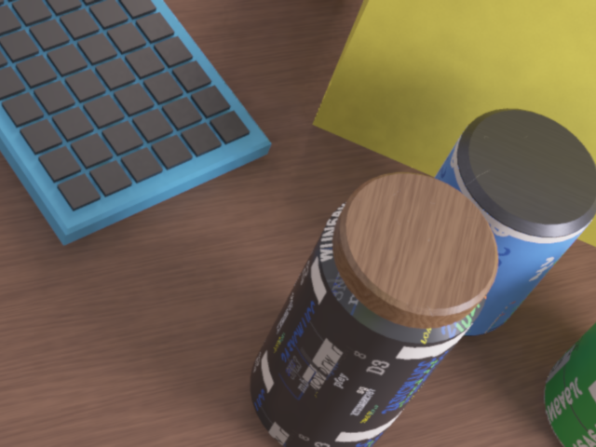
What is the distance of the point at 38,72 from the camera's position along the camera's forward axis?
2.231 ft

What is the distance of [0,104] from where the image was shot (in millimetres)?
666

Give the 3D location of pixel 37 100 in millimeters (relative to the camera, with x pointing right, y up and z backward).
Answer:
(-137, 65, -674)

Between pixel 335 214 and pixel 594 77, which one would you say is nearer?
pixel 335 214

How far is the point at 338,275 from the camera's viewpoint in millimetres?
516

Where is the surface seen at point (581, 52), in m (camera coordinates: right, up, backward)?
(0.139, 0.084, -0.629)

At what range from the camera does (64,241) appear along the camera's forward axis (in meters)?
0.643

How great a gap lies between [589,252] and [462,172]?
6.54 inches

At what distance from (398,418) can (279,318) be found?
10.1 cm

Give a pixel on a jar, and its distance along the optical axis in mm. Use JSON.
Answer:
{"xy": [373, 312], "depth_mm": 507}

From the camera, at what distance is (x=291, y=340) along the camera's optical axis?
56.2 centimetres

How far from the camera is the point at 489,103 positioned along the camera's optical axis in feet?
2.218

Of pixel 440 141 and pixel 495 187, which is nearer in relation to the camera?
pixel 495 187

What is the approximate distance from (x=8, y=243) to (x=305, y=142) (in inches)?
7.10

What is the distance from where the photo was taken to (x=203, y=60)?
0.718 metres

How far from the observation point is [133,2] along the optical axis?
2.372 feet

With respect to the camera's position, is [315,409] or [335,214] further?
[315,409]

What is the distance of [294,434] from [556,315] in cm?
18.4
